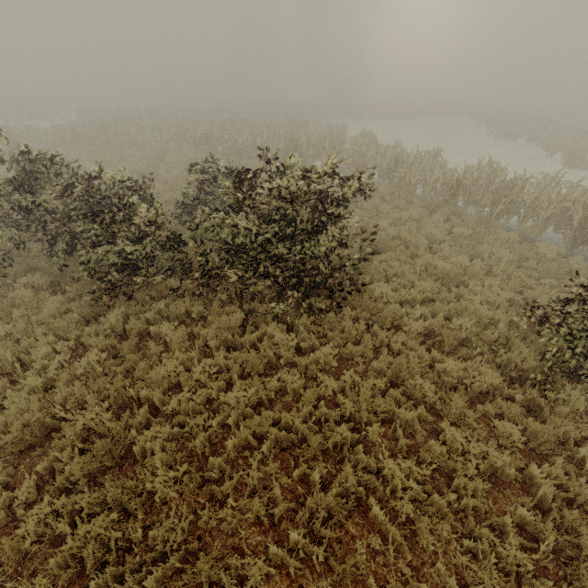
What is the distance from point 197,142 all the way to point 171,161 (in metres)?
3.80

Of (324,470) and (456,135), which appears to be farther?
(456,135)

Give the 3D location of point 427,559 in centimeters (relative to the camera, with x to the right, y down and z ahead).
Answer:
(170, 338, 375)

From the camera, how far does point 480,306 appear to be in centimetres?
686

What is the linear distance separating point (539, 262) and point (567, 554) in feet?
27.5

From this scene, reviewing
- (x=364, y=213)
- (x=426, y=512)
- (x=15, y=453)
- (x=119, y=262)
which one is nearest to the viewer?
(x=426, y=512)

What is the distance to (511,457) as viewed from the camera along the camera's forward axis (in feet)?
13.9

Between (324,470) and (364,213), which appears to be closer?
(324,470)

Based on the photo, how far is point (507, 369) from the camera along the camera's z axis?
229 inches

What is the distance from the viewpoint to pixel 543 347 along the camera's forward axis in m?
6.05

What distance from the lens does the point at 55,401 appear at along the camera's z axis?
506 centimetres

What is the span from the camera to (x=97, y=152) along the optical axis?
2139 cm

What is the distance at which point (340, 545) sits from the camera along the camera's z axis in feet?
12.6

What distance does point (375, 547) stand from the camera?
379 centimetres

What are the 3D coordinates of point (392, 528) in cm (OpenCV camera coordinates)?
(123, 293, 367)

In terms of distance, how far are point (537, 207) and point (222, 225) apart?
12918mm

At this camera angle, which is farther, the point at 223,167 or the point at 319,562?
the point at 223,167

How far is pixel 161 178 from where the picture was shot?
1548 centimetres

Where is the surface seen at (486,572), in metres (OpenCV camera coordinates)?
(2.21, 3.20, 3.37)

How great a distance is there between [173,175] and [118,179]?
8.82 m

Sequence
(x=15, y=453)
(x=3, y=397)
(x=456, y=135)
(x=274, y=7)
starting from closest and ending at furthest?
(x=15, y=453) < (x=3, y=397) < (x=456, y=135) < (x=274, y=7)

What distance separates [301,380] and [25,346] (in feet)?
19.3
